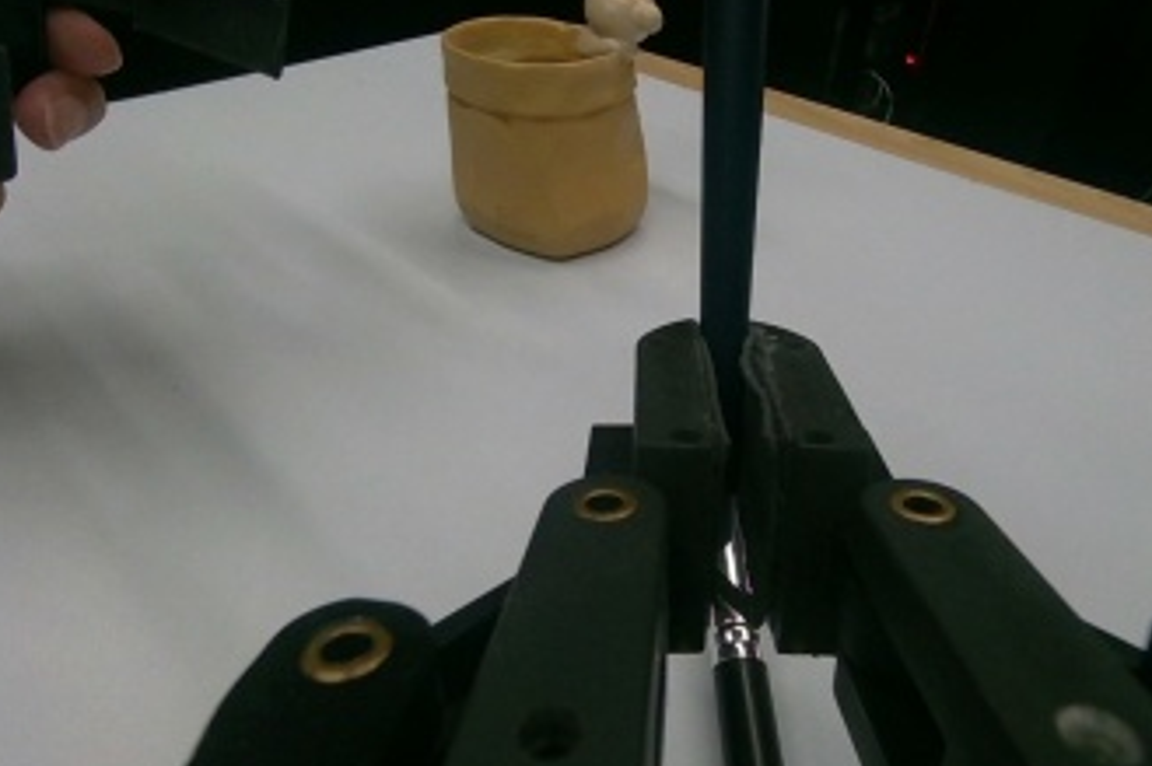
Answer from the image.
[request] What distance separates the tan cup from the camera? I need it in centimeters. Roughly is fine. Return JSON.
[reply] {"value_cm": 28}
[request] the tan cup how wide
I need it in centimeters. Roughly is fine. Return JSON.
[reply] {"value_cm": 7}
